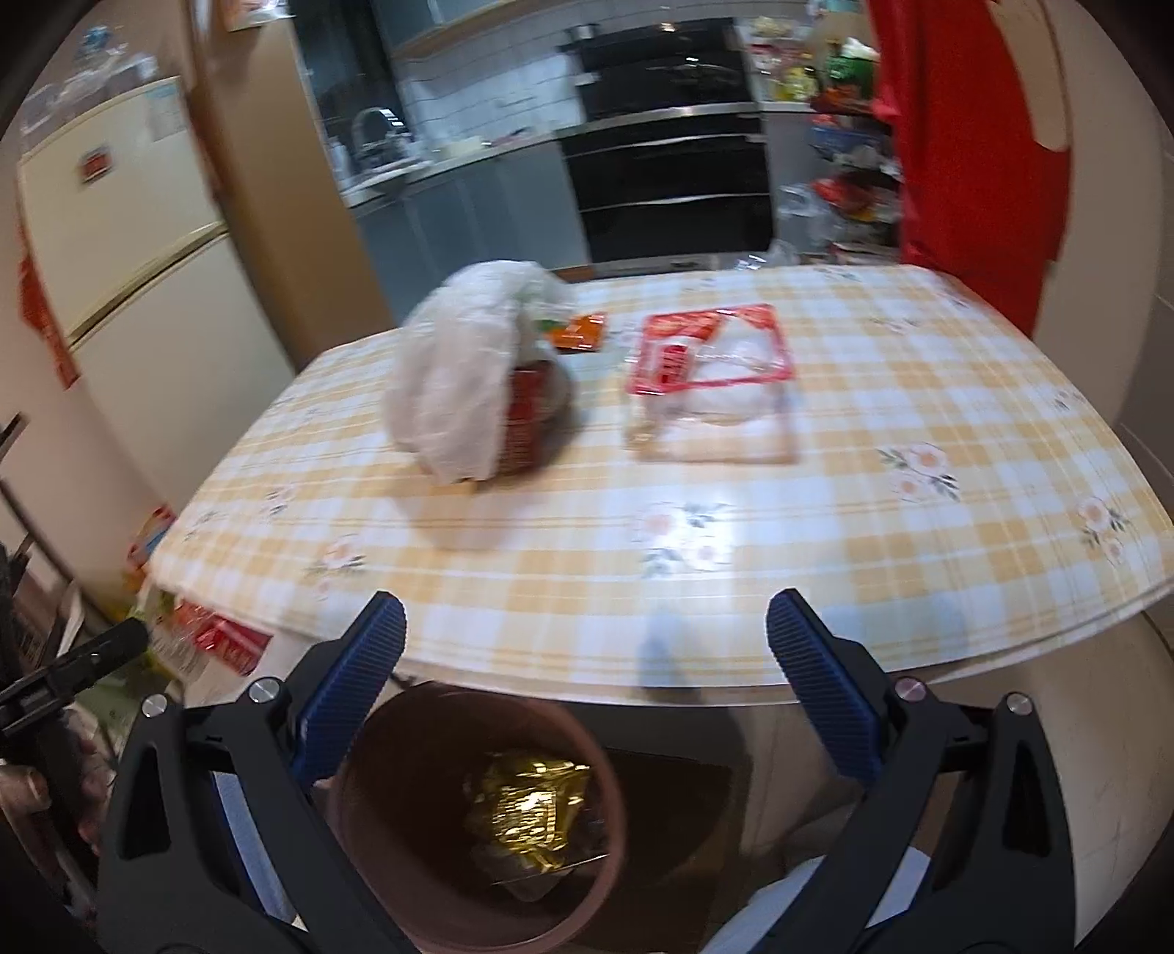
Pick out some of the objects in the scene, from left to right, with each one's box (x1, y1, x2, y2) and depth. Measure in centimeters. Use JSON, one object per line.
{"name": "silver faucet", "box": [351, 107, 407, 164], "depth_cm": 150.2}
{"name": "white plastic bag", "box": [384, 261, 573, 483], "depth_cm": 31.3}
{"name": "gold foil wrapper", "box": [468, 751, 591, 873], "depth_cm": 36.9}
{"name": "orange snack packet", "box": [548, 313, 606, 351], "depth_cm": 51.6}
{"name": "black oven", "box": [561, 106, 773, 263], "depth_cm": 163.8}
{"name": "clear red food package", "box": [626, 304, 795, 461], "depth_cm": 32.3}
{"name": "red plastic package", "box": [628, 304, 794, 396], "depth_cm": 38.0}
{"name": "white plastic bag", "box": [733, 238, 801, 271], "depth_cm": 130.2}
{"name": "white plastic bag", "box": [776, 183, 836, 254], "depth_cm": 125.5}
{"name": "red plastic package", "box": [812, 178, 876, 216], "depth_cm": 102.8}

